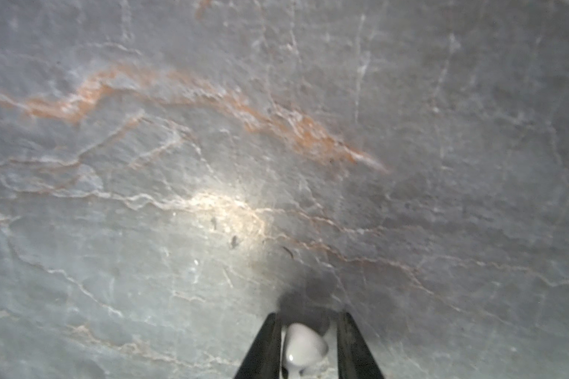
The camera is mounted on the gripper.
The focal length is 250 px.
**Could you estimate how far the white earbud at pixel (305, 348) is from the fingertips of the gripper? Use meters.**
0.008 m.

